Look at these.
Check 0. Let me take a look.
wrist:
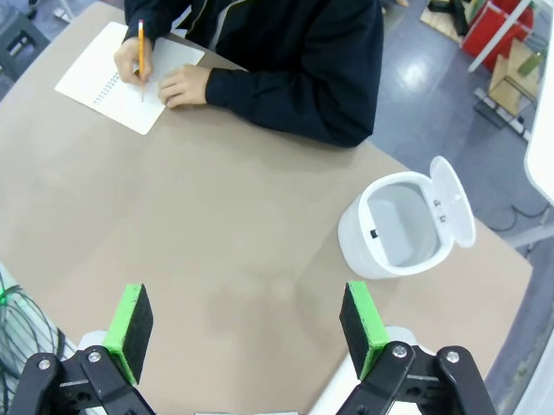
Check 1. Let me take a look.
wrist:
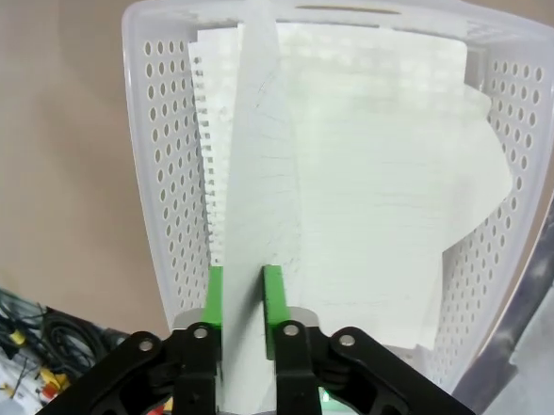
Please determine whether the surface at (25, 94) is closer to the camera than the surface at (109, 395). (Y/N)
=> N.
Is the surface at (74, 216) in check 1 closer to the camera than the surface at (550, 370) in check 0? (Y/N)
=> Y.
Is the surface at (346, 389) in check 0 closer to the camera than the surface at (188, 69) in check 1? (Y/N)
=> N.
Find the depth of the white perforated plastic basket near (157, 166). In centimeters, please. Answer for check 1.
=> 18.1cm.
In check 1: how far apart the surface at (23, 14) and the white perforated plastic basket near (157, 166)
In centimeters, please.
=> 22.1cm.
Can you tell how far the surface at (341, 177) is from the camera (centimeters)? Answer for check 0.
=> 57.6cm.
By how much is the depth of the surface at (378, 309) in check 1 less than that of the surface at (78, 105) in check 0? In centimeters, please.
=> 33.9cm.
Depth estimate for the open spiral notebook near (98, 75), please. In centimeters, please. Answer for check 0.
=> 61.5cm.
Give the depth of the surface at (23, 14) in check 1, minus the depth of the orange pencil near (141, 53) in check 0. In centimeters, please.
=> -34.5cm.
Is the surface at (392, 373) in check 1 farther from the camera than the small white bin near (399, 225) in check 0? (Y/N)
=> N.
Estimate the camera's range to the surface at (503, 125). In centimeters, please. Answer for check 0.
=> 163.0cm.
